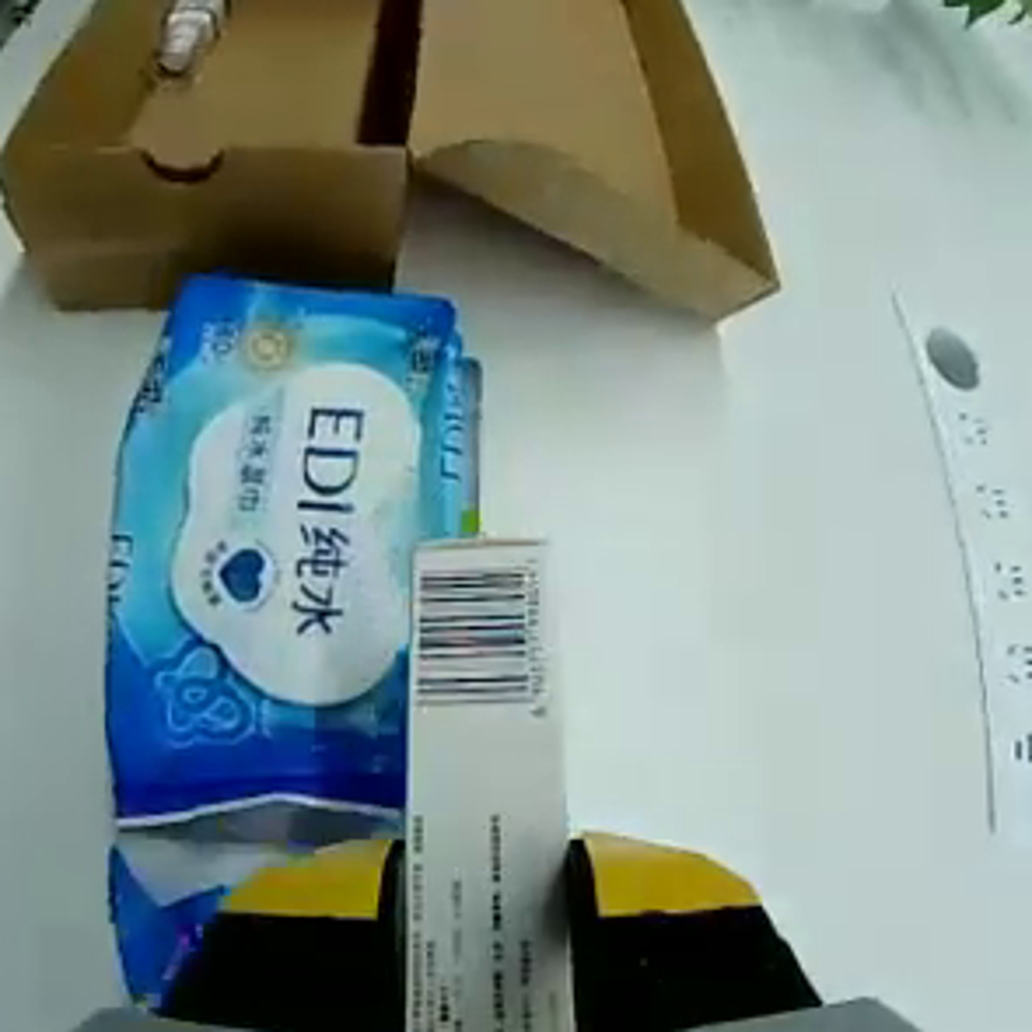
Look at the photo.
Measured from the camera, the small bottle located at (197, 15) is 33 cm away.
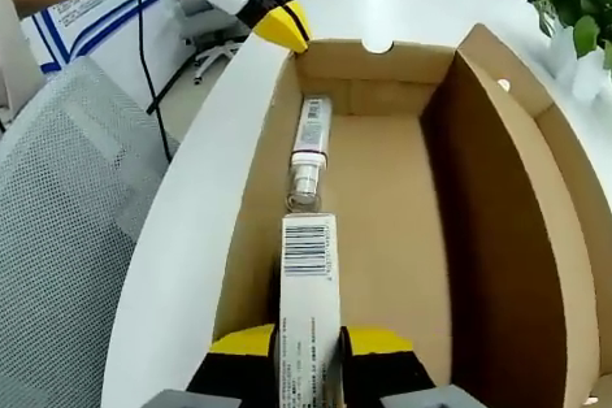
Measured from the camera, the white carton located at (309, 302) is 12 cm away.
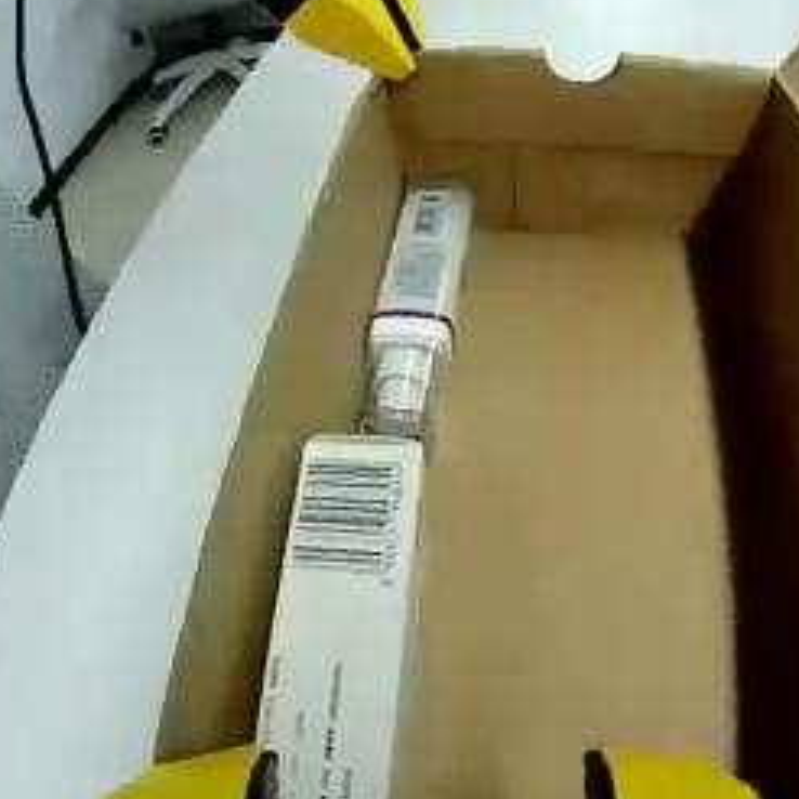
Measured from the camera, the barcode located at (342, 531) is 15 cm away.
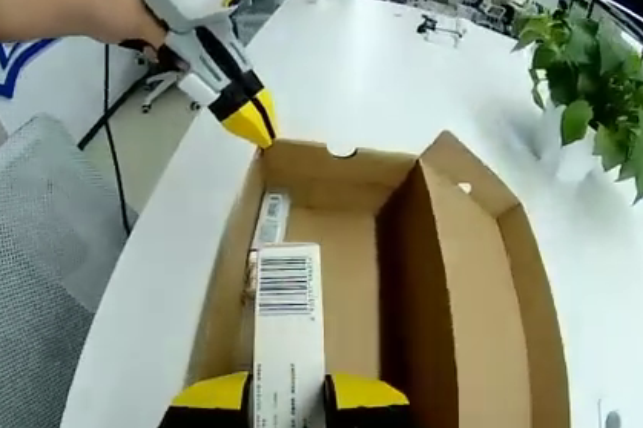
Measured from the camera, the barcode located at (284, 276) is 14 cm away.
